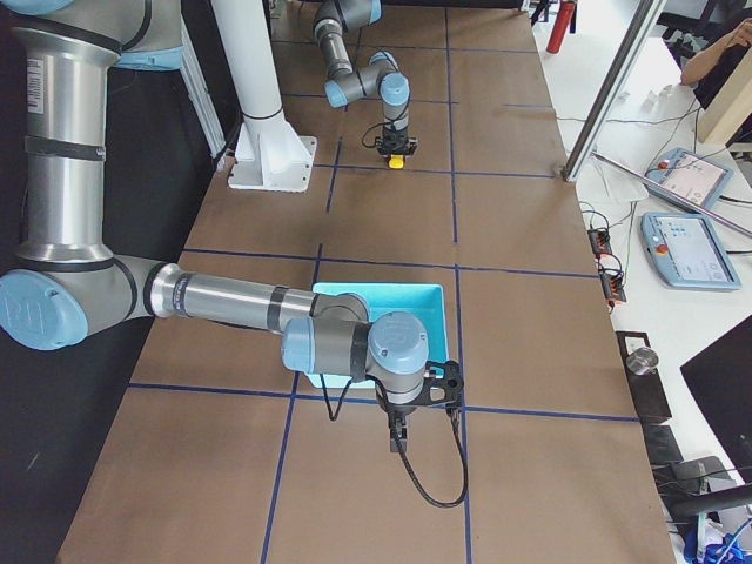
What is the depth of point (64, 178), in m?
0.56
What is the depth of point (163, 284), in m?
0.72
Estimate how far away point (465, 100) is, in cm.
170.4
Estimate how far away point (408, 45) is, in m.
1.96
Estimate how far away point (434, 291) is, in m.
1.10
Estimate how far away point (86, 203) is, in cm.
59.0
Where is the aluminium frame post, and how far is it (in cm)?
(629, 53), 108.7 cm
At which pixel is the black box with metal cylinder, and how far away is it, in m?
(640, 358), 1.086 m
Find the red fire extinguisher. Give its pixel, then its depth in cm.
(558, 32), 204.4 cm
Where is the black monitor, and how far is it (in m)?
(718, 381), 0.909 m
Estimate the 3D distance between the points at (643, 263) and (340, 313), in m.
1.17
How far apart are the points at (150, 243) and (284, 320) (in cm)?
79.1
